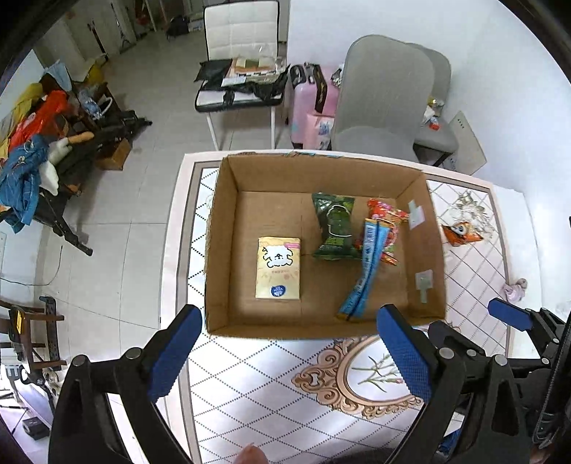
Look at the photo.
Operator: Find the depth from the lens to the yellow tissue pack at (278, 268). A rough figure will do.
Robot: I'd estimate 32 cm.
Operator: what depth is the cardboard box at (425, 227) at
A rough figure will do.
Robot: 32 cm or so.
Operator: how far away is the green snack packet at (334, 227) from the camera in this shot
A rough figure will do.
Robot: 35 cm.
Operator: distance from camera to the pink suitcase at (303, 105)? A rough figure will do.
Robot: Around 94 cm.
